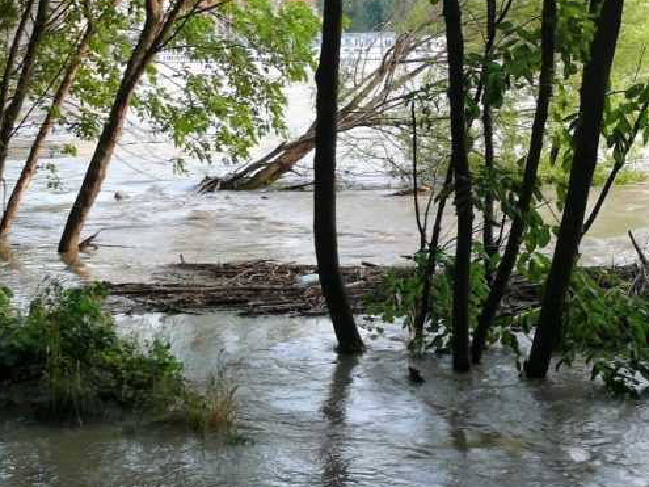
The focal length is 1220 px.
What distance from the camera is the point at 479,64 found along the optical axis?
7.40 metres

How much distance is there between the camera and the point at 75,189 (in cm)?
2600

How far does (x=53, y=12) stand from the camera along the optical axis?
14.2 metres

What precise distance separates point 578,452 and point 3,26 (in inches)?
365

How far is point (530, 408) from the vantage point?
7.65 metres

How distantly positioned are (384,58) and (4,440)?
16.4m

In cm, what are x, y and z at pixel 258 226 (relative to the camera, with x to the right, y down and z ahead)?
(-104, -27, 1968)

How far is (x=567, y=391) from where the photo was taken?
8079 millimetres

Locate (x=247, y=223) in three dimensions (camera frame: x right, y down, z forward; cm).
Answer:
(-125, -32, 2008)

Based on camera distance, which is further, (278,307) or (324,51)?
(278,307)

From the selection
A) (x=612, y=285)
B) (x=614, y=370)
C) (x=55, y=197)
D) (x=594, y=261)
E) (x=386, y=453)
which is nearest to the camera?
(x=386, y=453)

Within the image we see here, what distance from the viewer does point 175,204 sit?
76.9 ft

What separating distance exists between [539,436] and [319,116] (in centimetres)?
261

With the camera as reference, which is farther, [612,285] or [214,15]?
[214,15]

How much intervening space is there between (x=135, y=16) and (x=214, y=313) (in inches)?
228

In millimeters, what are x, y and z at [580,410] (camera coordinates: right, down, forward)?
(1616, 1055, 7656)

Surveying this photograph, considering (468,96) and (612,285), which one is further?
(612,285)

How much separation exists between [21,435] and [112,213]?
50.6 ft

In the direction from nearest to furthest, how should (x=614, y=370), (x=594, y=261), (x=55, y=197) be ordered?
(x=614, y=370), (x=594, y=261), (x=55, y=197)

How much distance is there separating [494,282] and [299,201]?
15.3 metres

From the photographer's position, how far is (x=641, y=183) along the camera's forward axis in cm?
2692

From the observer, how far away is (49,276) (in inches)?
534

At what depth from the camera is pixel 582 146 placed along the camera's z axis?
732cm
